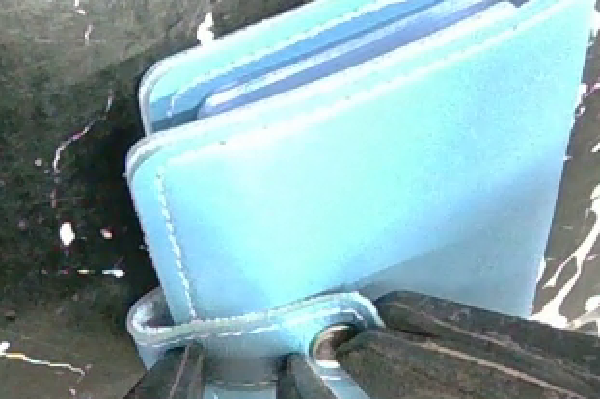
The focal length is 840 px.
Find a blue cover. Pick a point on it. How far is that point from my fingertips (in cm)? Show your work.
Where the fingertips would meet: at (230, 354), depth ≈ 14.9 cm
Blue cover: at (346, 160), depth ≈ 11.6 cm
Forward = object depth − fingertip depth = 11.6 − 14.9 = -3.3 cm
Right of the fingertips ≈ 1.7 cm
Down from the fingertips ≈ -3.1 cm
Straight-line distance = √(forward² + right² + down²) = √((-3.3)² + 1.7² + (-3.1)²) = 4.8 cm
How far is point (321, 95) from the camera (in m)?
0.108
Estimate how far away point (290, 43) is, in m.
0.115
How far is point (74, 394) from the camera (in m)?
0.147
